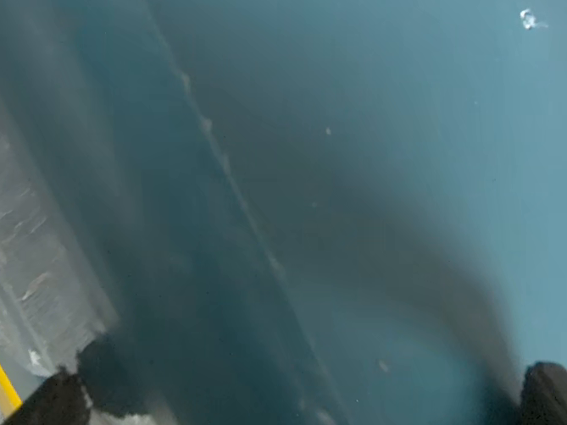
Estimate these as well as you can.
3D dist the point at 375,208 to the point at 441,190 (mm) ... 15
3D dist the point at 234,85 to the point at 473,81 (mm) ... 50
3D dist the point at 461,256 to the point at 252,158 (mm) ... 41
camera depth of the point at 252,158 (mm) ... 67
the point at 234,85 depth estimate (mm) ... 64
